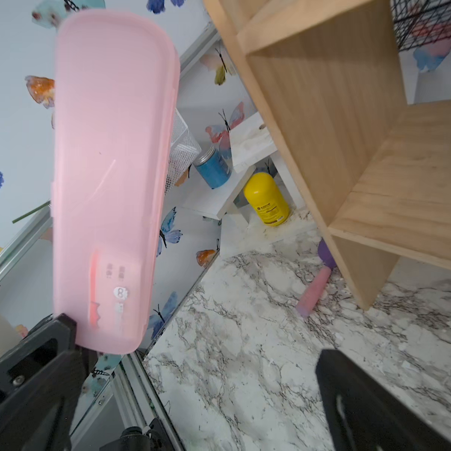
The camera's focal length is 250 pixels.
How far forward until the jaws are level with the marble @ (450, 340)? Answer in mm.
177 millimetres.
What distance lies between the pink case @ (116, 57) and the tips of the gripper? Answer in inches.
6.1 inches.
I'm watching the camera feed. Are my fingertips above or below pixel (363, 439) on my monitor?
Above.
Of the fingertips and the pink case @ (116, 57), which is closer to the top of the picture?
The pink case @ (116, 57).
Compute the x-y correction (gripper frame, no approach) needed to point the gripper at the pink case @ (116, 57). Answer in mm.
Left 49 millimetres / up 103 millimetres.
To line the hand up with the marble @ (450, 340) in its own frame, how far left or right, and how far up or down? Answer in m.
Right 0.338 metres / down 0.193 metres.
